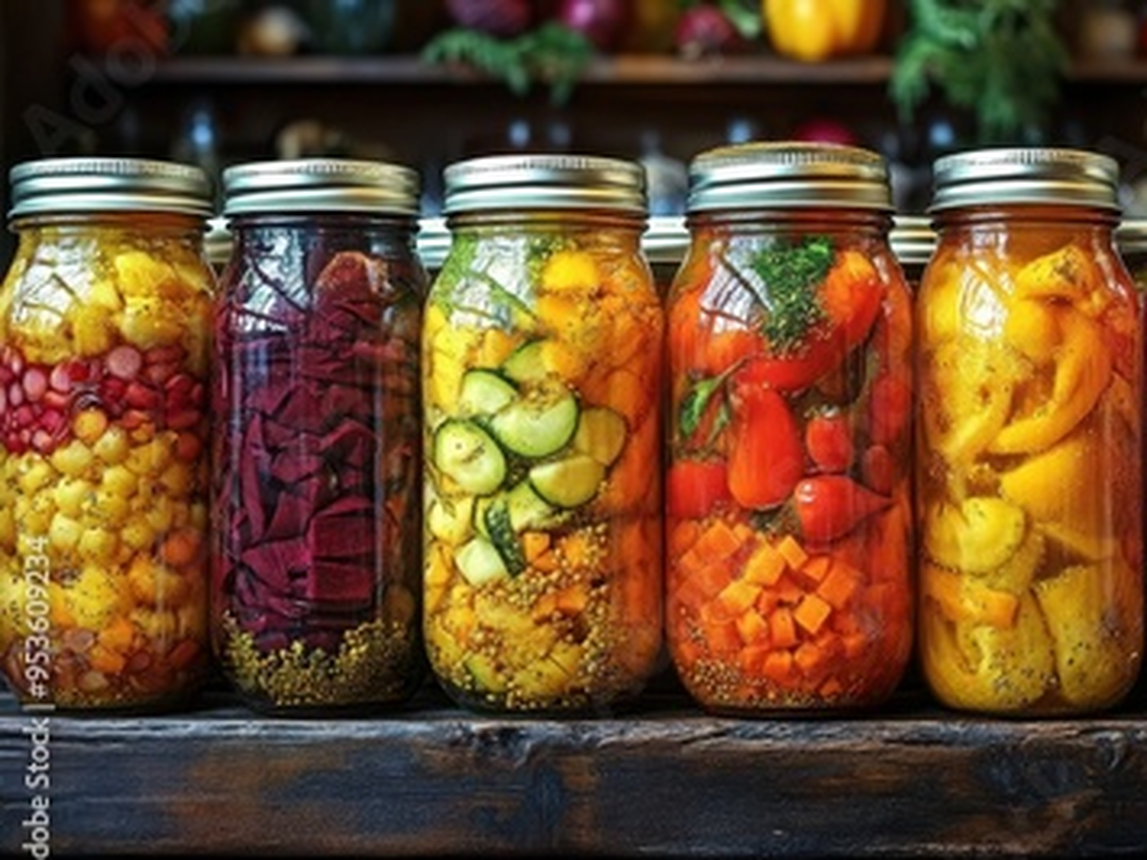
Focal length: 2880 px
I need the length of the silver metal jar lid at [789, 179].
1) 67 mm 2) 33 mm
1)
